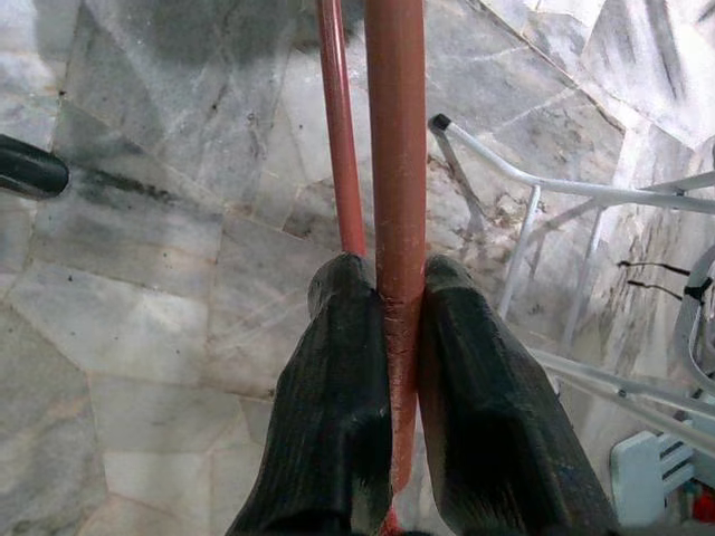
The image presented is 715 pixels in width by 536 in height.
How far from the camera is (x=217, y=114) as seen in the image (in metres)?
0.76

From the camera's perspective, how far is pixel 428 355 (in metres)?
0.08

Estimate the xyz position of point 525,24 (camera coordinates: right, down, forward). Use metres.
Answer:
(0.381, -0.542, 1.021)

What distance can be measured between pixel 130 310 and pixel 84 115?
0.31 m

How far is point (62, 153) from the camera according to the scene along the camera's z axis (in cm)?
67.5

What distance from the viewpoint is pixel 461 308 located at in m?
0.07

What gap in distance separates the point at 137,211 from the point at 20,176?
0.16 m

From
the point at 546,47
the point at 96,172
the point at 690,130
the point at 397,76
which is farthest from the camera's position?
the point at 690,130

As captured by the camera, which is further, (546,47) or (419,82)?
(546,47)

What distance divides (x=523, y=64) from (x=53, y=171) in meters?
0.96

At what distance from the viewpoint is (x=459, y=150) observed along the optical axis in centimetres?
99.2

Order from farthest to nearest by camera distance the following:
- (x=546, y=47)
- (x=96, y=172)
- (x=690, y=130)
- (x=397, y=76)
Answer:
(x=690, y=130)
(x=546, y=47)
(x=96, y=172)
(x=397, y=76)

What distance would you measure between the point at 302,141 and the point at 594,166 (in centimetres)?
81.2

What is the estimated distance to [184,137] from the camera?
0.74 metres

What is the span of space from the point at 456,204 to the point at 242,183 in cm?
47.2

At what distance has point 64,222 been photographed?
2.262ft

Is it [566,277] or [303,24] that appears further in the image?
[566,277]

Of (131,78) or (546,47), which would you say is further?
(546,47)

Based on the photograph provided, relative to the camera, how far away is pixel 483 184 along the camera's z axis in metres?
1.04

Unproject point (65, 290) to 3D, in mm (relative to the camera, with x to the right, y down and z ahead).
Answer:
(-453, 42, 705)

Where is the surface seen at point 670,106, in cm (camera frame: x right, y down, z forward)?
(90.0, -45.1, 129.7)

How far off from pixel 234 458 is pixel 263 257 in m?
0.39

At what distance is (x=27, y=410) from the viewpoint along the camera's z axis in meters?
0.71
